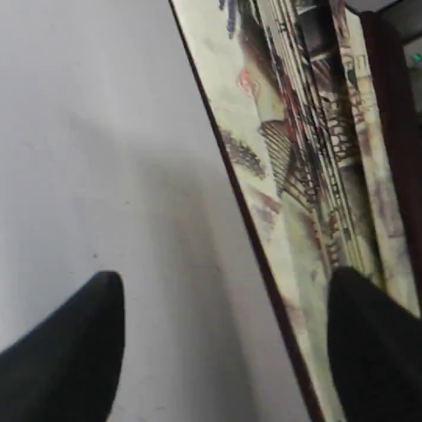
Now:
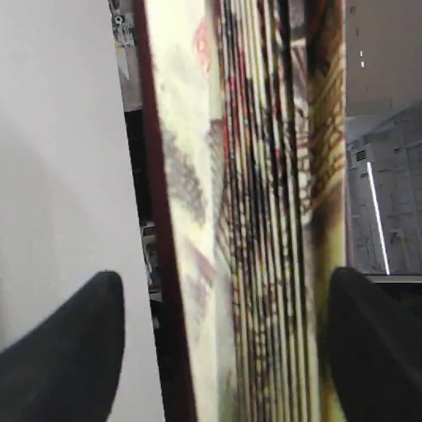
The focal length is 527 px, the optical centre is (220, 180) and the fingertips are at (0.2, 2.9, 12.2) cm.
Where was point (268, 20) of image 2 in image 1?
[297, 52]
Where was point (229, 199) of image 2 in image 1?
[299, 167]
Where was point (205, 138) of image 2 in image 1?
[257, 131]
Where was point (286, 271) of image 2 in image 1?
[338, 200]
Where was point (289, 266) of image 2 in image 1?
[338, 197]
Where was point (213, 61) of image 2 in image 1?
[264, 87]
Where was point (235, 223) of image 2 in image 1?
[305, 181]
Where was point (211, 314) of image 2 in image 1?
[280, 228]
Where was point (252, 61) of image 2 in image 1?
[293, 79]
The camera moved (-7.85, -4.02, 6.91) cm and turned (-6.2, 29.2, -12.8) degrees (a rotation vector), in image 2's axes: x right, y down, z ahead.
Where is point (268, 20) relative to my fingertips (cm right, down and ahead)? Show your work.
In image 1: (297, 52)
Lens distortion: small
With the camera's turn undone = (297, 52) rotated by (6.2, -29.2, 12.8) degrees = (56, -28)
Shift in x = 56 - 268 = -212 px
Pixels from centre = 56 - 220 = -164 px
Depth = (focal length * move right - pixels from centre * move ahead) / shift = (527 * (-7.85) - (-164) * 6.91) / (-212) = (-4136.95 - (-1133.24)) / (-212) = -3003.71 / (-212) = 14.2 cm
Right of the camera = (x - centre x) * depth / focal length = (268 - 220) * 14.2 / 527 = 1.3 cm
Down from the camera = (y - centre y) * depth / focal length = (20 - 180) * 14.2 / 527 = -4.3 cm
Offset = (right, down, depth) - fingertips = (1.3, -4.3, 14.2) - (0.2, 2.9, 12.2) = (1.1, -7.2, 2.0) cm
Is that point where the fingertips would close? no
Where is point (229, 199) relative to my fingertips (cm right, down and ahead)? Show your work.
In image 1: (299, 167)
Lens distortion: small
With the camera's turn undone = (299, 167) rotated by (6.2, -29.2, 12.8) degrees = (31, 94)
Shift in x = 31 - 229 = -198 px
Pixels from centre = 31 - 220 = -189 px
Depth = (focal length * move right - pixels from centre * move ahead) / shift = (527 * (-7.85) - (-189) * 6.91) / (-198) = (-4136.95 - (-1305.99)) / (-198) = -2830.96 / (-198) = 14.3 cm
Right of the camera = (x - centre x) * depth / focal length = (229 - 220) * 14.3 / 527 = 0.2 cm
Down from the camera = (y - centre y) * depth / focal length = (199 - 180) * 14.3 / 527 = 0.5 cm
Offset = (right, down, depth) - fingertips = (0.2, 0.5, 14.3) - (0.2, 2.9, 12.2) = (0.0, -2.4, 2.1) cm
Is that point where the fingertips would close? no
